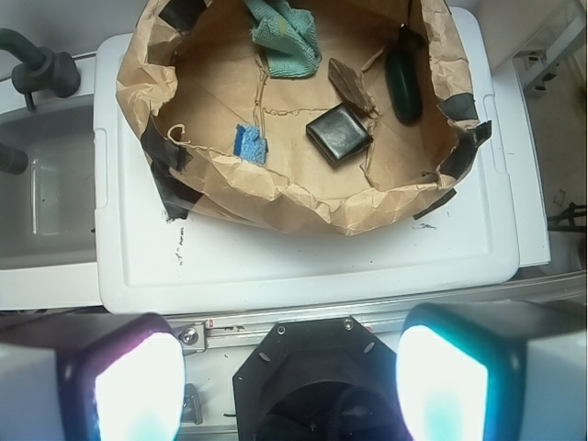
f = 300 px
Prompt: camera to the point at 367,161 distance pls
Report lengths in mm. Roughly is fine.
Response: 310 mm.

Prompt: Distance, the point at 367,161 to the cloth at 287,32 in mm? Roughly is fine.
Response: 150 mm.

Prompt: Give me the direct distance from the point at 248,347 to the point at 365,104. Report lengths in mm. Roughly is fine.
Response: 277 mm.

